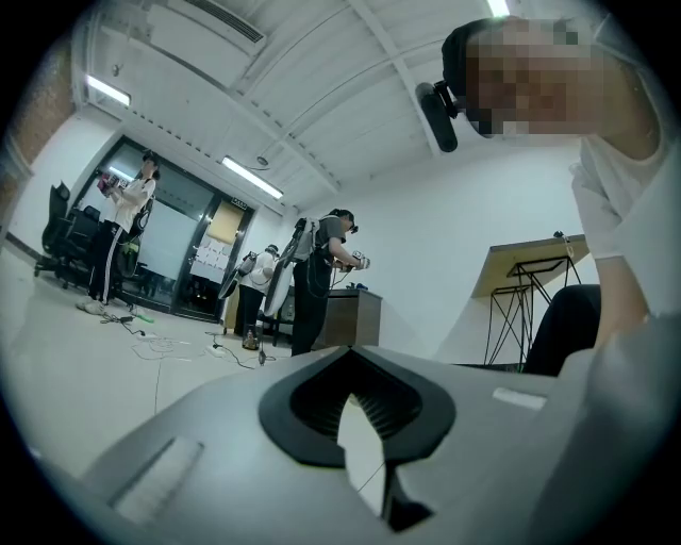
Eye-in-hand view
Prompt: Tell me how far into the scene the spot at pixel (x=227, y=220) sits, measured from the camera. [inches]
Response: 108.5in

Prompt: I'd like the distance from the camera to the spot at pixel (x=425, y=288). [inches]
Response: 58.3in

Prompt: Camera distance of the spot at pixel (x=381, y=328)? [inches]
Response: 63.5in

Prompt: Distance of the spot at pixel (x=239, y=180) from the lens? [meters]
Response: 2.669m

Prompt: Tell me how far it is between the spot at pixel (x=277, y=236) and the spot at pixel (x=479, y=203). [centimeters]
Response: 361.3cm

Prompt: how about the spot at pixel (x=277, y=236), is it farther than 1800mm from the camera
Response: yes

